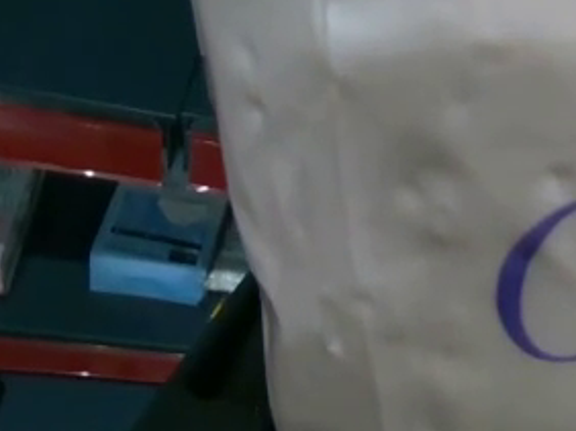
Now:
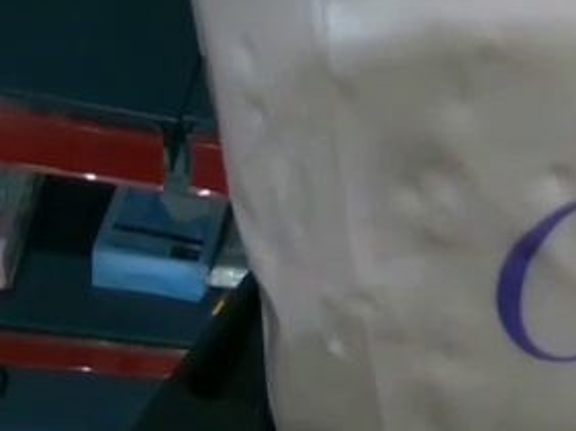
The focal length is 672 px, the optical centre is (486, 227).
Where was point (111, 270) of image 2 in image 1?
[109, 274]
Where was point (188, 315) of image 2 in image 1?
[186, 319]
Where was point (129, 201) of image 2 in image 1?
[127, 205]
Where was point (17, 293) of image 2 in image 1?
[14, 297]
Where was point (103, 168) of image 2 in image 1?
[101, 165]
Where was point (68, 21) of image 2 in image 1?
[67, 20]
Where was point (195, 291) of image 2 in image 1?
[193, 294]
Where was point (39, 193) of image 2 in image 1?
[38, 197]
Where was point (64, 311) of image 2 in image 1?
[61, 315]
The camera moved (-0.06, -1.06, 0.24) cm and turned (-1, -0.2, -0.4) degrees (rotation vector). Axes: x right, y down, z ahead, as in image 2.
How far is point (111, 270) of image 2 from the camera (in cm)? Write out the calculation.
In image 1: (109, 274)
Lens distortion: small
Corrected for the turn = (109, 274) rotated by (1, 0.2, 0.4) degrees = (112, 260)
Shift in y = 260 - 270 = -10 px
Pixels from centre = 260 - 227 = 33 px
Depth = (focal length × move down - pixels from centre × move ahead) / shift = (672 × (-1.06) - 33 × 0.24) / (-10) = (-712.32 - 7.92) / (-10) = -720.24 / (-10) = 72.0 cm
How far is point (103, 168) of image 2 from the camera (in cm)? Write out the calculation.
In image 1: (101, 165)
Lens distortion: small
Corrected for the turn = (101, 165) rotated by (1, 0.2, 0.4) degrees = (104, 151)
Shift in y = 151 - 168 = -17 px
Pixels from centre = 151 - 227 = -76 px
Depth = (focal length × move down - pixels from centre × move ahead) / shift = (672 × (-1.06) - (-76) × 0.24) / (-17) = (-712.32 - (-18.24)) / (-17) = -694.08 / (-17) = 40.8 cm
